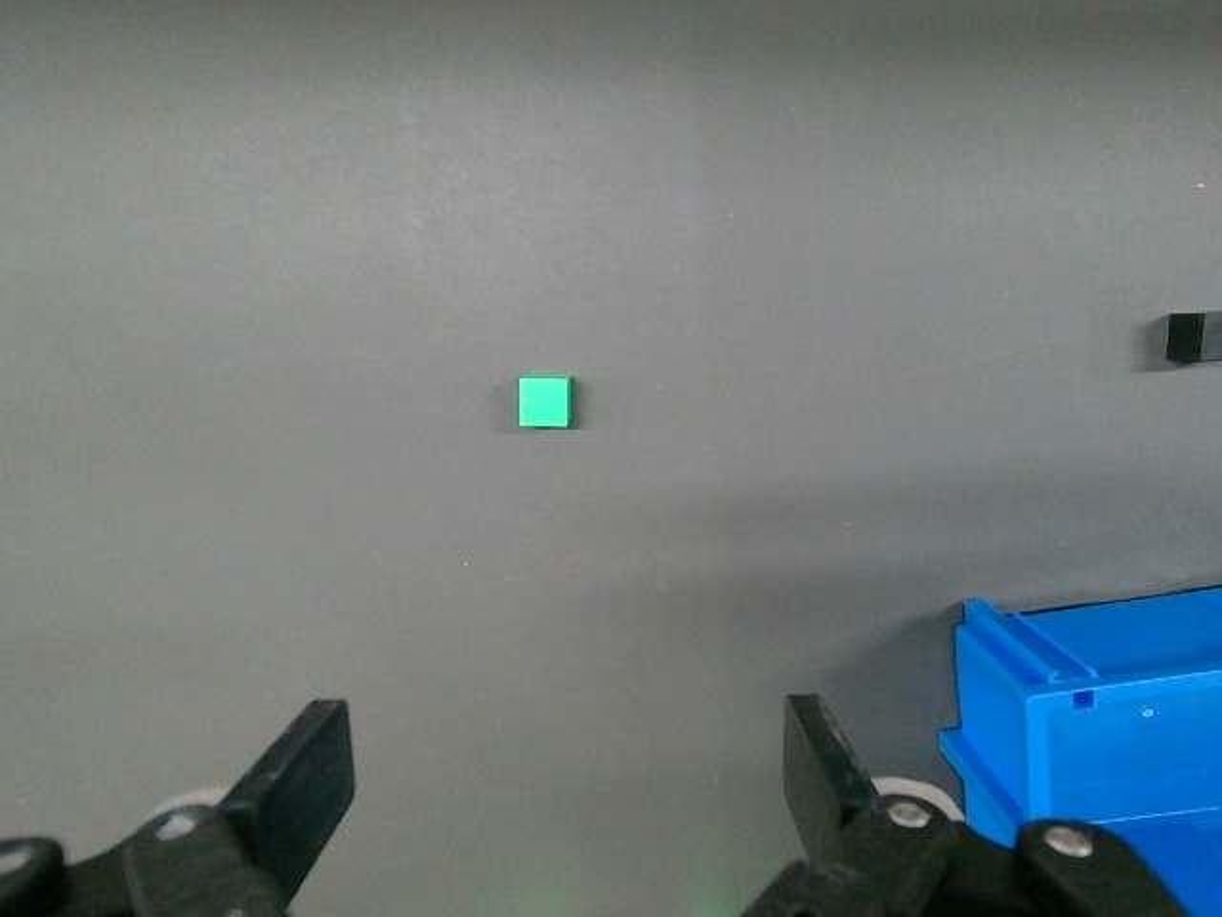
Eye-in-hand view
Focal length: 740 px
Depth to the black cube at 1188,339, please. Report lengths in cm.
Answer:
53.9 cm
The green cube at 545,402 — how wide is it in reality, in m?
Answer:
0.040 m
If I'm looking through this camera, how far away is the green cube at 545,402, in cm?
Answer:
54.9 cm
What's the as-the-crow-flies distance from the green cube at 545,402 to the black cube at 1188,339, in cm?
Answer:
47.6 cm
